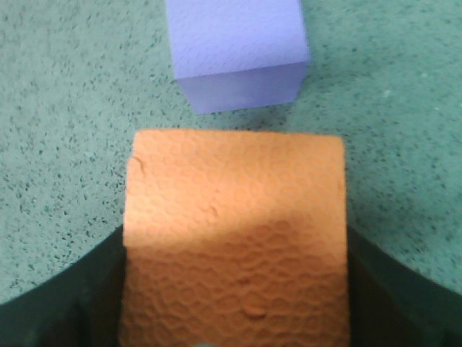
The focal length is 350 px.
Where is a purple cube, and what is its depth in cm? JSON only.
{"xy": [241, 54], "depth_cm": 15.7}
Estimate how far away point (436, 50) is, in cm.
21.4
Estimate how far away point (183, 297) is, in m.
0.09
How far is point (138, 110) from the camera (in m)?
0.22
